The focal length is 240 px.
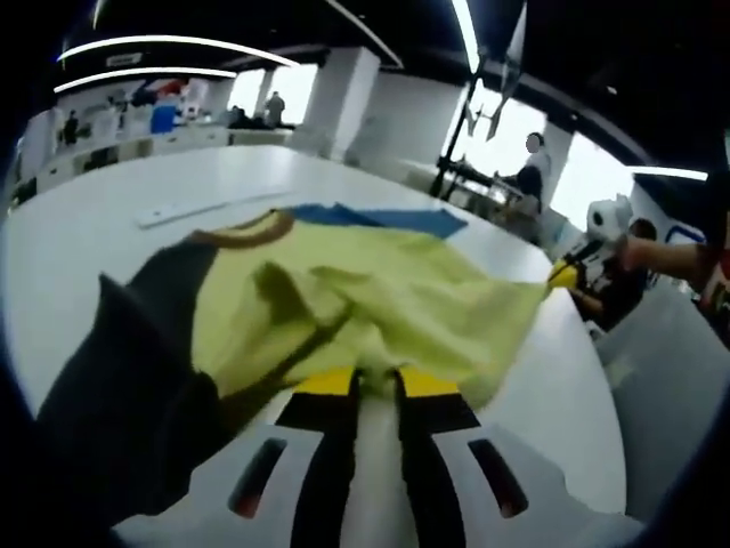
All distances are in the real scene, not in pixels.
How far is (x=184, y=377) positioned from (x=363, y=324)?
0.116m

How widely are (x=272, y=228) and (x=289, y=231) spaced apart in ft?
0.069

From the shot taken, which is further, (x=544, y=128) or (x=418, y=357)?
(x=544, y=128)

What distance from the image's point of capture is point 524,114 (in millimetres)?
3133

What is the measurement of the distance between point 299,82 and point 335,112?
64.70 inches

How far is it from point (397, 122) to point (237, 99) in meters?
3.955

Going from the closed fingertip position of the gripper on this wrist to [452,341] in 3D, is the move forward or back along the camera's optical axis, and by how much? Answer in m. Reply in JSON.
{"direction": "forward", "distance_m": 0.034}

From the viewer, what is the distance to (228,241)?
21.6 cm

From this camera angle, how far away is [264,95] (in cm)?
409.4

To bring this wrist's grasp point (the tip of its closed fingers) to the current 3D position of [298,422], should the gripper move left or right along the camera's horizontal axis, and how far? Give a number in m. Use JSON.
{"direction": "left", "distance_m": 0.023}

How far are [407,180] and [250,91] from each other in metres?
4.988

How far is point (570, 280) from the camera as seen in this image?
0.273m

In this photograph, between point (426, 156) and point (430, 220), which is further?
point (426, 156)

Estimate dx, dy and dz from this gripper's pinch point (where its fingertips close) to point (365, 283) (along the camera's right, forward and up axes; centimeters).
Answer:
(-0.4, 4.7, 4.0)

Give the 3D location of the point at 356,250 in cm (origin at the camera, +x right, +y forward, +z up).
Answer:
(-2.1, 27.6, 2.1)

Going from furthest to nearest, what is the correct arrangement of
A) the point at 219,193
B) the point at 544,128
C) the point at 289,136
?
the point at 544,128, the point at 289,136, the point at 219,193

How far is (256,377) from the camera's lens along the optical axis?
105 millimetres

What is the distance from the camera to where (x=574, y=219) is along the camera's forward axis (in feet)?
11.061

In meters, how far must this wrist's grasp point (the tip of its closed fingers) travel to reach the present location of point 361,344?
0.017

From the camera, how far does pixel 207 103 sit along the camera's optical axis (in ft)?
11.653

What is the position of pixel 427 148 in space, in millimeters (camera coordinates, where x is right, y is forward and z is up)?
(975, 4022, 2211)

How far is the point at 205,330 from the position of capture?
12.6cm

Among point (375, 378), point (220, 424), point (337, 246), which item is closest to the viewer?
point (220, 424)

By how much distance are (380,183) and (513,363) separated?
63.3cm

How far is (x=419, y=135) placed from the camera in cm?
397.4

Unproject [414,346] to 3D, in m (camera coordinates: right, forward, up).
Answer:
(0.026, 0.150, -0.050)

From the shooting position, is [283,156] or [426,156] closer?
[283,156]
